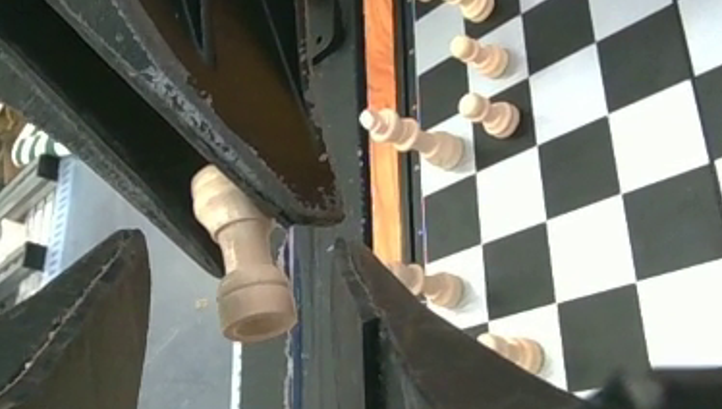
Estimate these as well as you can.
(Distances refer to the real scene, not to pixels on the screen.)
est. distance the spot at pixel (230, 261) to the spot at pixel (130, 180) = 2.5cm
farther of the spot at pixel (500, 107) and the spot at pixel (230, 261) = The spot at pixel (500, 107)
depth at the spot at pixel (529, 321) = 35.2cm
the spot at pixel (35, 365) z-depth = 8.3cm
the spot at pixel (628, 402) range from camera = 3.6cm
